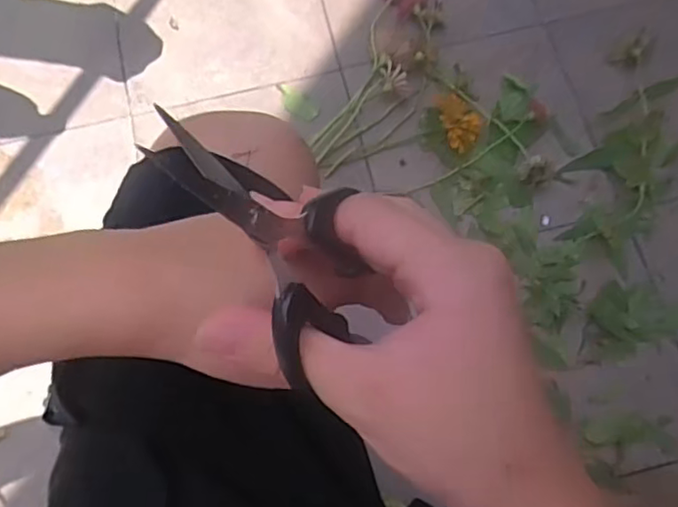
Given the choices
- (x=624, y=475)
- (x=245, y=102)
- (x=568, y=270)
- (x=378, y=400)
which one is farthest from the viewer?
(x=245, y=102)

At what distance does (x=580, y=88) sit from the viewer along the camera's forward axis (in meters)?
0.911

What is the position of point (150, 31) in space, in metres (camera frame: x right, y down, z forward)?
(-0.288, -0.340, 0.938)

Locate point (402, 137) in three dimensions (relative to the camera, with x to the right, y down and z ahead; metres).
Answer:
(0.090, -0.164, 0.871)

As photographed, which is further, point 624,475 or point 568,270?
point 568,270

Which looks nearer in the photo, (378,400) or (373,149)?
(378,400)

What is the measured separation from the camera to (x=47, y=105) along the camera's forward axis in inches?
35.18

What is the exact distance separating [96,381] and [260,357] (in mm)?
168

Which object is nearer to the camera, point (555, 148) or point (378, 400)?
point (378, 400)

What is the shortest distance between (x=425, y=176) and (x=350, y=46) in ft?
0.799

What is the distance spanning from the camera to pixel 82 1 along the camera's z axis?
96.6 cm

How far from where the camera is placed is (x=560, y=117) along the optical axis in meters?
0.895

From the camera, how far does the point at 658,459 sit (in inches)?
27.99

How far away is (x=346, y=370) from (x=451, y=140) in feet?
2.234

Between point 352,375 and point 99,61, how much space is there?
87.9cm

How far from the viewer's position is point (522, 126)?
869 mm

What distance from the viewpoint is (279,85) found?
0.903 m

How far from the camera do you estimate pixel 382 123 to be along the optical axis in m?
0.878

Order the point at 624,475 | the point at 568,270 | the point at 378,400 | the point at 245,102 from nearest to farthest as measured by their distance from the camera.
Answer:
the point at 378,400
the point at 624,475
the point at 568,270
the point at 245,102

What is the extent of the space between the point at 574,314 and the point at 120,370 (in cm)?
61.6

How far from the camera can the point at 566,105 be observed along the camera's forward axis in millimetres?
897

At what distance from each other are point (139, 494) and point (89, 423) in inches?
1.92

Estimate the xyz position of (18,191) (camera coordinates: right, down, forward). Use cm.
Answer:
(-44.3, -8.5, 84.8)
